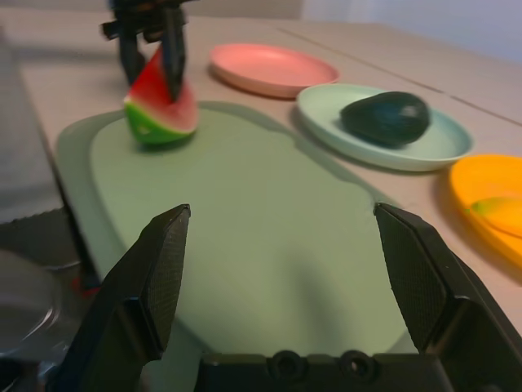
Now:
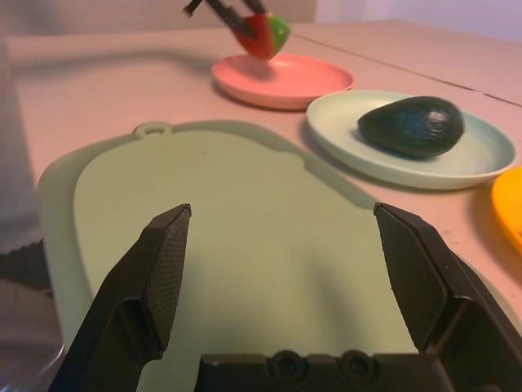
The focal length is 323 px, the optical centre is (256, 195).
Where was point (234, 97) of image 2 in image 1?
[229, 82]
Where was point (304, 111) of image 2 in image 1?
[294, 99]
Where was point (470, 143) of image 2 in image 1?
[434, 133]
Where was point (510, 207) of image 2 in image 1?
[466, 187]
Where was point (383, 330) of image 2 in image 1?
[361, 273]
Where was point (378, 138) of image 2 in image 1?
[360, 125]
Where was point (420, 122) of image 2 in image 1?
[396, 112]
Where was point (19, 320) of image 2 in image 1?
[12, 285]
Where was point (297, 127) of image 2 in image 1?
[287, 113]
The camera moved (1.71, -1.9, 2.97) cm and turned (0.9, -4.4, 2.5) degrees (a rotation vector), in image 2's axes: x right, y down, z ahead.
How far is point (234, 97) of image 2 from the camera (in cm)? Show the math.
Match in image 1: (229, 82)
Lens distortion: small
Corrected for the turn = (229, 82) rotated by (-0.9, 4.4, -2.5) degrees = (249, 89)
Disparity in x = 249 - 234 = 15 px
Pixels from centre = 249 - 256 = -7 px
Depth = (focal length * move right - pixels from centre * move ahead) / disparity = (323 * 1.71 - (-7) * 2.97) / 15 = (552.33 - (-20.79)) / 15 = 573.12 / 15 = 38.2 cm
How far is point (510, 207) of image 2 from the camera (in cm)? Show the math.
Match in image 1: (466, 187)
Lens distortion: small
Corrected for the turn = (466, 187) rotated by (-0.9, 4.4, -2.5) degrees = (503, 182)
Disparity in y = 182 - 207 = -25 px
Pixels from centre = 182 - 195 = -13 px
Depth = (focal length * move down - pixels from centre * move ahead) / disparity = (323 * (-1.9) - (-13) * 2.97) / (-25) = (-613.7 - (-38.61)) / (-25) = -575.09 / (-25) = 23.0 cm
